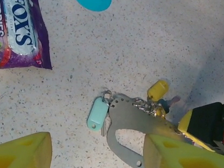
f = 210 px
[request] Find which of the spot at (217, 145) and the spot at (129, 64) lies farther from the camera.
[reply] The spot at (129, 64) lies farther out.
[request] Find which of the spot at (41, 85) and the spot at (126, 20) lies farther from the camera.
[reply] The spot at (126, 20) lies farther out.
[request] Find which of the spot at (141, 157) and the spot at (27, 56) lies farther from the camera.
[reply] The spot at (141, 157) lies farther out.
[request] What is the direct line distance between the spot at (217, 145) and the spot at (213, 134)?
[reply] ~1.7 cm
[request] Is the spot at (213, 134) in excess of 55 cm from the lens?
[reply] No.
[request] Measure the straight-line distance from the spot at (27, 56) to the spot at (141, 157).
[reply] It comes to 21.2 cm.
